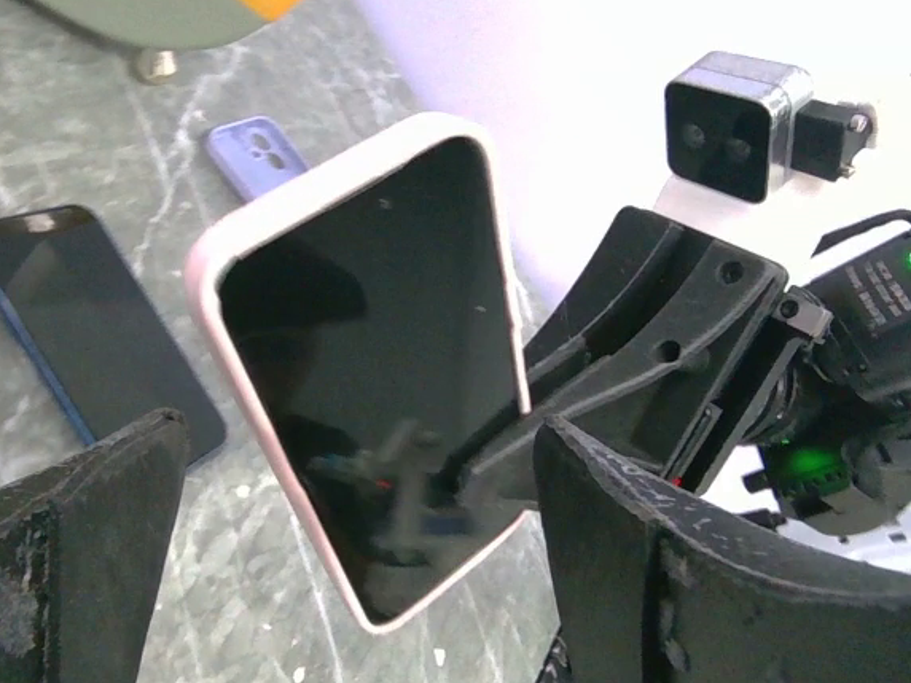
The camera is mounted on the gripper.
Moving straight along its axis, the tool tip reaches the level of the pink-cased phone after 2.8 centimeters.
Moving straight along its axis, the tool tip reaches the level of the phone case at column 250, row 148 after 34.0 centimeters.
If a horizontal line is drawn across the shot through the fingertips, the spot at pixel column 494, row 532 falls below it.
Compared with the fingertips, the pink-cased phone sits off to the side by 0.5 centimeters to the left.
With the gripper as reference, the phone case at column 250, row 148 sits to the left.
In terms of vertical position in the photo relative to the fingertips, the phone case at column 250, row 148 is further up.
